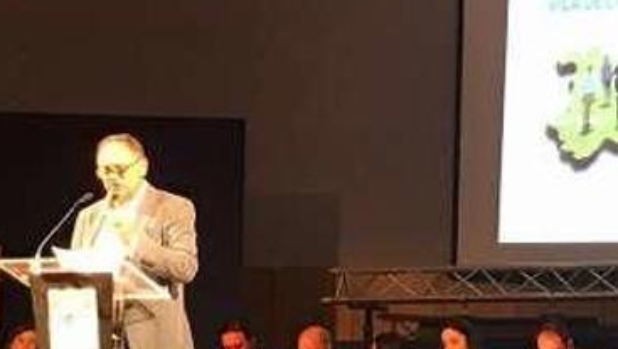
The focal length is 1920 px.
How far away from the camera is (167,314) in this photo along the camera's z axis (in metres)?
5.35

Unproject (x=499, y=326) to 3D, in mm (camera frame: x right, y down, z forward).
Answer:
(971, 775, 9776)

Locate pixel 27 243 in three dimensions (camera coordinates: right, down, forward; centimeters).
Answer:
(-144, 36, 1000)

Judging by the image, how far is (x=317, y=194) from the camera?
408 inches

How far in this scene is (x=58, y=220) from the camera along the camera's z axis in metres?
9.93

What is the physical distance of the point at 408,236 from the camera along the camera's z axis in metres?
10.2

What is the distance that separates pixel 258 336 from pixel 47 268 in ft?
16.7

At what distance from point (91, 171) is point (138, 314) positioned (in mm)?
4735

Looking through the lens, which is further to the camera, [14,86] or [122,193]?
[14,86]

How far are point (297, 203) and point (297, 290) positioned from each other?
48 centimetres

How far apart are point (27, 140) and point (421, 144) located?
2043mm

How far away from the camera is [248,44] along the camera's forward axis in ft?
34.5

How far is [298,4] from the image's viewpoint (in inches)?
413

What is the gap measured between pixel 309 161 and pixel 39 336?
5.08 metres

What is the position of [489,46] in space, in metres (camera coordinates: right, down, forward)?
(0.91, -0.65, 9.71)

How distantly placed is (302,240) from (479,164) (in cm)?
119

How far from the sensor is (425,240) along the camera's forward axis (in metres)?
10.1

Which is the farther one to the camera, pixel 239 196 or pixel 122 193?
pixel 239 196

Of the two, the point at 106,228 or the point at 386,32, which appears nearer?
the point at 106,228

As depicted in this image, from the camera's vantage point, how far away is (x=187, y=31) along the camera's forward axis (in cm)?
1055

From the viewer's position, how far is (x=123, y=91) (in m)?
10.5
